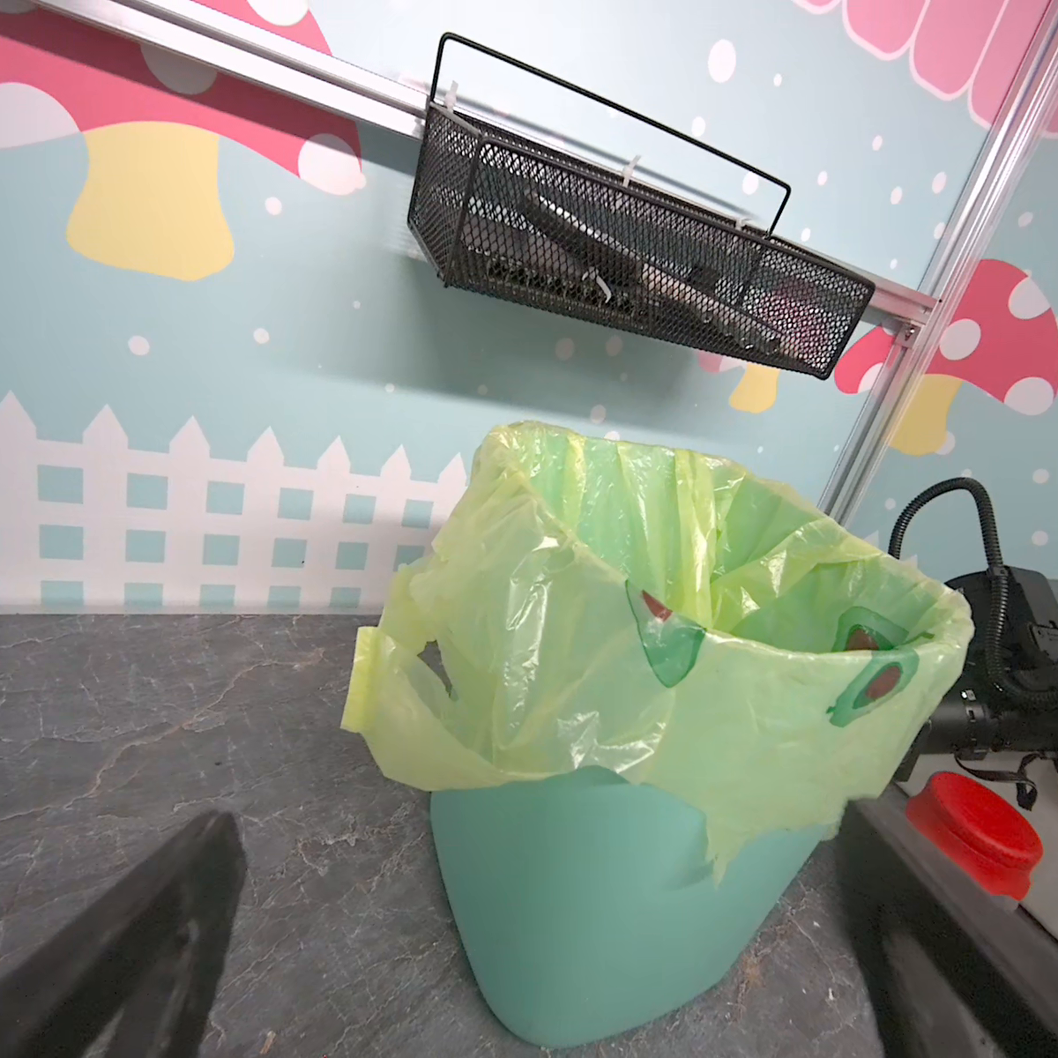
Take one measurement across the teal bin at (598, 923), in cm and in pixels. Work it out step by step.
Real size ~ 18.1 cm
Edges: (457, 926), (799, 870)
Size in pixels = sqrt((799 - 457)**2 + (926 - 870)**2) = 347 px
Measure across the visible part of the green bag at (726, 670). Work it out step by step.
Real size ~ 23.6 cm
Edges: (400, 571), (917, 729)
Size in pixels = sqrt((917 - 400)**2 + (729 - 571)**2) = 541 px
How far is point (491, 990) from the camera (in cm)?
31.0
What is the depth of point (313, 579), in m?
0.605
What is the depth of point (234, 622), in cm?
52.9
